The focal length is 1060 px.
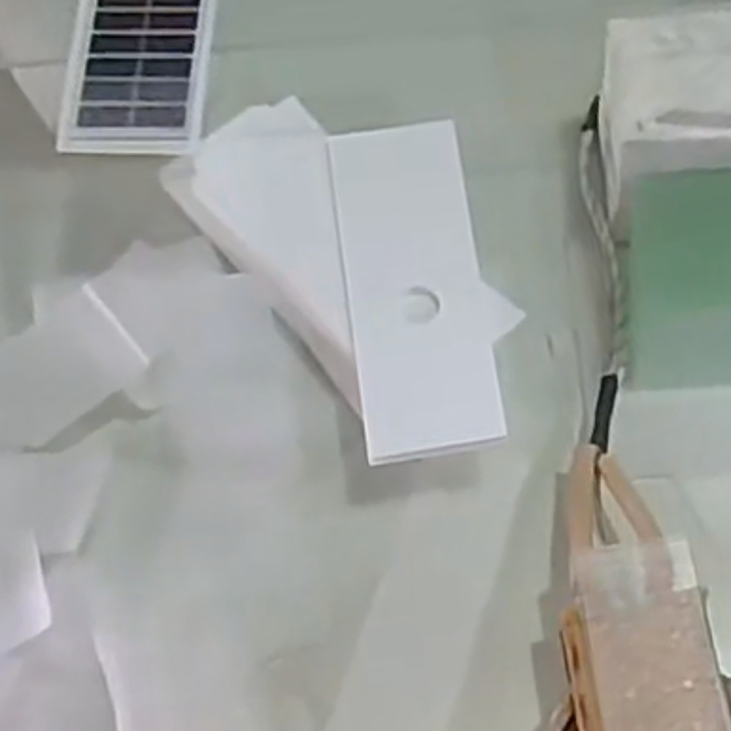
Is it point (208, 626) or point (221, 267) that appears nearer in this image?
point (208, 626)

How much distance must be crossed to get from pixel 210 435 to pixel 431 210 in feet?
0.416

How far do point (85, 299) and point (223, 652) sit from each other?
15.2 cm

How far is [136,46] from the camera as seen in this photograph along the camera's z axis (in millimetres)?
433

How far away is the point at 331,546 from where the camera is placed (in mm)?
421

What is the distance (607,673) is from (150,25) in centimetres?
29.5

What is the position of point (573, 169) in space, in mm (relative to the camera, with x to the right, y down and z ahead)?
(93, -86, 480)

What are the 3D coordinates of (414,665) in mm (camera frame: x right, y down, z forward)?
(18, 115, 396)

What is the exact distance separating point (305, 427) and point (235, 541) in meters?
0.056

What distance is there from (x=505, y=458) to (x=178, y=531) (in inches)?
5.21

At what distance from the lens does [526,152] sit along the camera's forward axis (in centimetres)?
49.1

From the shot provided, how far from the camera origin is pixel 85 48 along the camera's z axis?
1.437 ft

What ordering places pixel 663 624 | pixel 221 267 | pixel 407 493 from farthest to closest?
pixel 221 267
pixel 407 493
pixel 663 624

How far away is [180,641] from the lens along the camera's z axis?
0.395 meters

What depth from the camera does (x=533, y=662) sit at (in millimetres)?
391

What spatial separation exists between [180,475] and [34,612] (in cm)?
7.4

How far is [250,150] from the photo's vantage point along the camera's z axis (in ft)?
1.519

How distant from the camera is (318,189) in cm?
44.9

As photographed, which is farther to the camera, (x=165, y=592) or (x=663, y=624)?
(x=165, y=592)

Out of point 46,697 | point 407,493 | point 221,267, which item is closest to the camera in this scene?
point 46,697

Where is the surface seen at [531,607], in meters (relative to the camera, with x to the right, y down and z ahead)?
(0.064, 0.094, 0.401)

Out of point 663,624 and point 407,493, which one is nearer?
point 663,624

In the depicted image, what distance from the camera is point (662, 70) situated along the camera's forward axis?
426 millimetres
